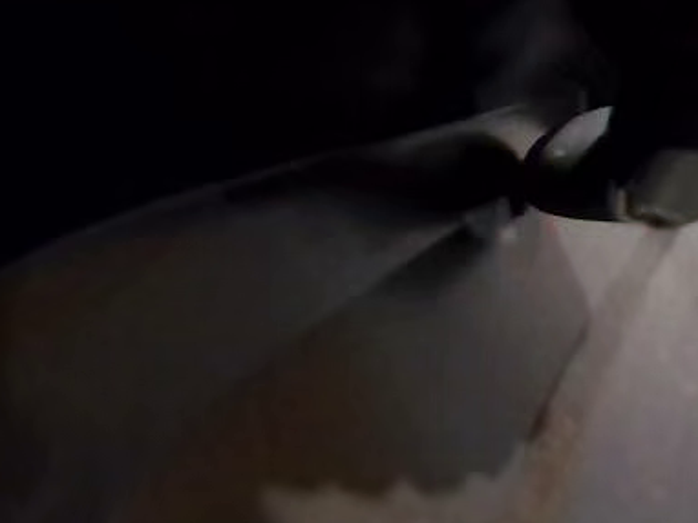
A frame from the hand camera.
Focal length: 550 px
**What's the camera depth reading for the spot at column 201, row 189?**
7.9 centimeters

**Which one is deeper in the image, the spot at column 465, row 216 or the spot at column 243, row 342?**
the spot at column 465, row 216

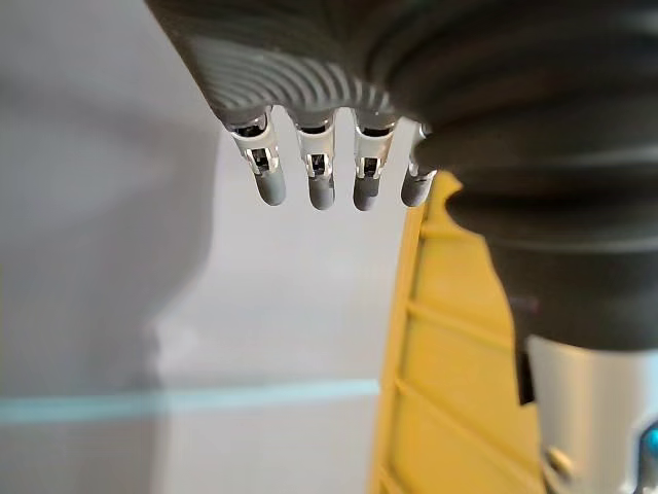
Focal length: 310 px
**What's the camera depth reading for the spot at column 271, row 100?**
8.7 centimeters

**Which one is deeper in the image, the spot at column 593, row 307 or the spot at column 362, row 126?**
the spot at column 362, row 126

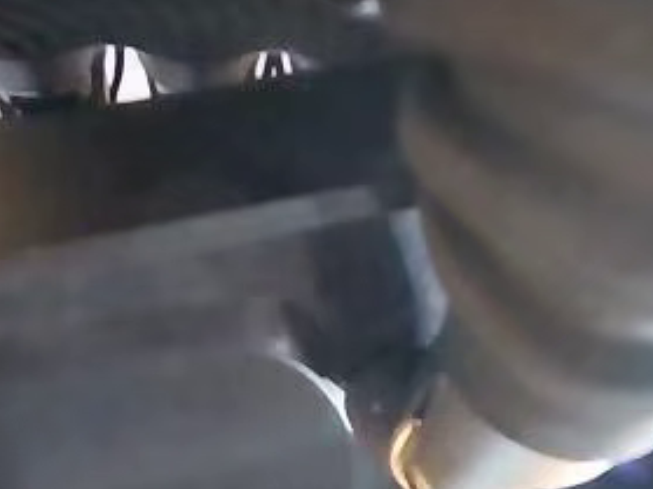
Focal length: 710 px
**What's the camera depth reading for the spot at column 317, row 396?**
10.0 centimeters

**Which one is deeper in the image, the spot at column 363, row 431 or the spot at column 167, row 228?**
the spot at column 363, row 431

